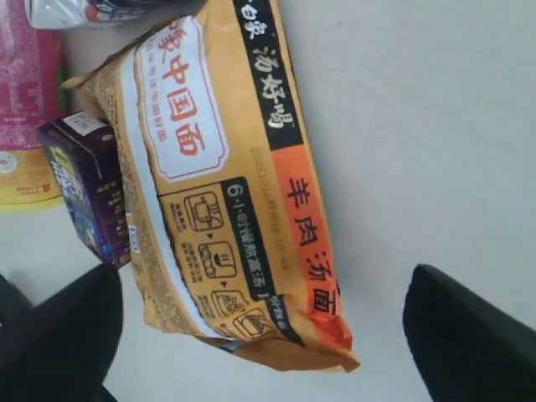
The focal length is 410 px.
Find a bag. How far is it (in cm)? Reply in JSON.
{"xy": [198, 98], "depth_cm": 16.5}
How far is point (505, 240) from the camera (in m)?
0.137
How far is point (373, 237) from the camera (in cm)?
17.1
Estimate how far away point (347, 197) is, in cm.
17.5
